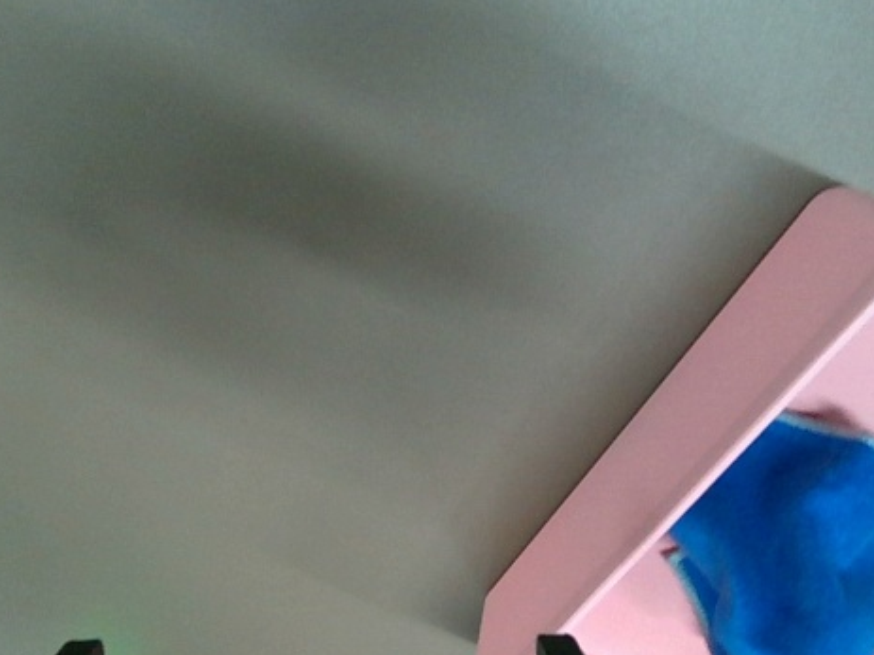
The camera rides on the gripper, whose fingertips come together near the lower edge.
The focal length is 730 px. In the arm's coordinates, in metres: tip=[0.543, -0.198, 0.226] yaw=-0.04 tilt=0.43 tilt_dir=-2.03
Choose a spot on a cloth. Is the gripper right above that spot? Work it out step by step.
Cloth: pixel (799, 576)
Where the gripper would land: (430, 279)
Error right in the picture ≈ 0.197 m
Error up in the picture ≈ -0.136 m
Picture right, in the arm's axes = (cos(yaw), sin(yaw)) = (cos(-0.04), sin(-0.04)) = (0.999, -0.040)
Picture up, in the arm's axes = (-sin(yaw), cos(yaw)) = (0.040, 0.999)
Move = error right · picture right + error up · picture up = 0.197 · (0.999, -0.040) + (-0.136) · (0.040, 0.999) = (0.191, -0.144) m
New position = tip + move = (0.543, -0.198) + (0.191, -0.144) = (0.734, -0.342) m
Distance to move = √(0.191² + (-0.144)²) = 0.239 m
Lined up (within 0.02 m)? 0.239 ≥ 0.02, so no
